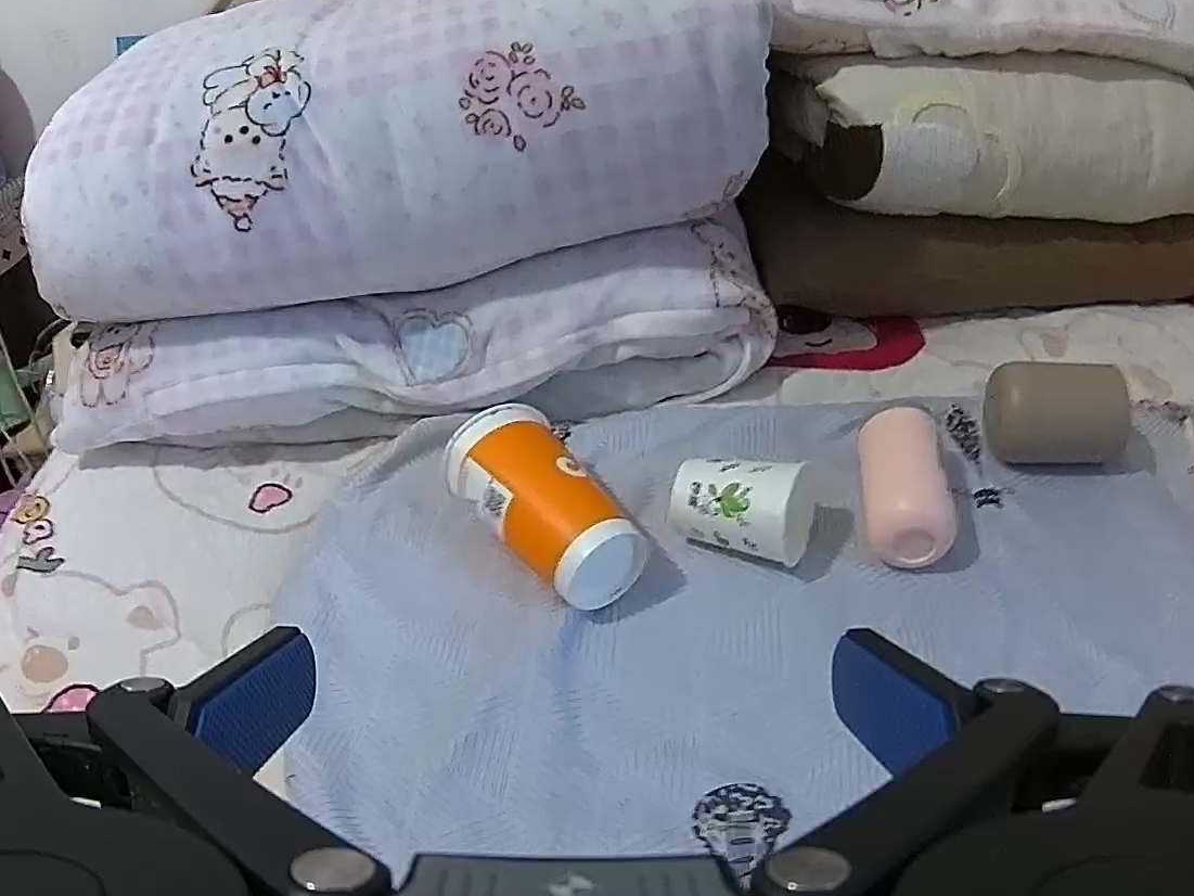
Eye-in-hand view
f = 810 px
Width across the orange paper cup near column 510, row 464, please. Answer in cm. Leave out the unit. 6.8
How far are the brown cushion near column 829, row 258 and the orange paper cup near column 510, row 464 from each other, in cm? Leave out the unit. 38.7
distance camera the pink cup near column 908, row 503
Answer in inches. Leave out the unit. 18.2
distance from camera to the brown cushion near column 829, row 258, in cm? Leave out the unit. 70.7
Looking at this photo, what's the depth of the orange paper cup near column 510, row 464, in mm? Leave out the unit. 511
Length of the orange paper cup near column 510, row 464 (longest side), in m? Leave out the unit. 0.153
